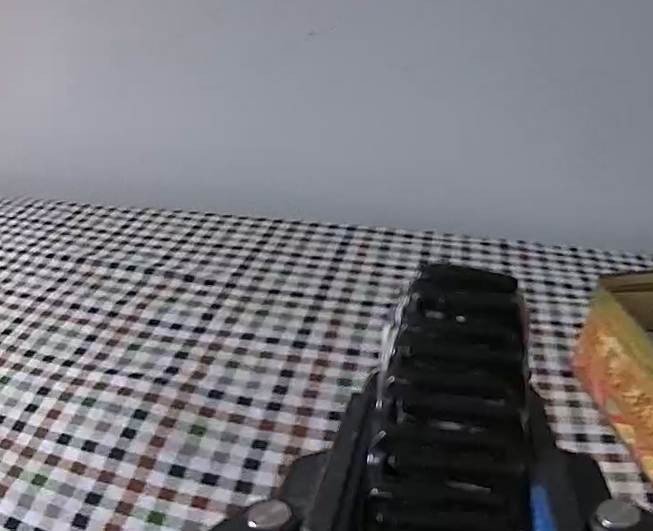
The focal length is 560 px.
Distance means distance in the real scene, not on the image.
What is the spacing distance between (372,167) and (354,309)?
121 mm

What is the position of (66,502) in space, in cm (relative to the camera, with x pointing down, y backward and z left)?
(12.1, -25.5, 14.3)

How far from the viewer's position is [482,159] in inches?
17.01

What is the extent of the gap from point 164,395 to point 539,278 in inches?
11.67

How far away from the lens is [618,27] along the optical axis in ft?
1.185

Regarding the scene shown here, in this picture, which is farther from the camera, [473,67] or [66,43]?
[66,43]

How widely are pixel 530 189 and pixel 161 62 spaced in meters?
0.329

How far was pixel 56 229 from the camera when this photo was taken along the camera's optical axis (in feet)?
1.657

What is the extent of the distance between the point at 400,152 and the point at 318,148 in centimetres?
6.7

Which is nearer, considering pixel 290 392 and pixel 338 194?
pixel 290 392

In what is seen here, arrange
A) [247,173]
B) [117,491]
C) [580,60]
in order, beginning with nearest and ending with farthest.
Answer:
[117,491], [580,60], [247,173]

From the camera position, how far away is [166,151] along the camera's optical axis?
47.8 cm

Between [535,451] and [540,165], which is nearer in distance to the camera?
[535,451]

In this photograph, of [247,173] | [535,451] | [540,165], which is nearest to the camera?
[535,451]

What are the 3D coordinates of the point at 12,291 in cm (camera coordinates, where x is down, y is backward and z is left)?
(2.1, -41.3, 26.4)

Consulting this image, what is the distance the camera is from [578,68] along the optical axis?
383mm

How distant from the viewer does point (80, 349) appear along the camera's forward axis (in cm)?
36.1

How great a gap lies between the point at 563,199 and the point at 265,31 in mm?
280

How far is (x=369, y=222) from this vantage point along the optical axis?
0.472 meters

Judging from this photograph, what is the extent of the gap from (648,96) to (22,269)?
1.788 ft

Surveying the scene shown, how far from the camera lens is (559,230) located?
44.6 centimetres

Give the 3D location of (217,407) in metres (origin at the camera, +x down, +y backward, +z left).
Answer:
(0.082, -0.320, 0.066)

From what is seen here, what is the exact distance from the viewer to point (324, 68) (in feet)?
1.383
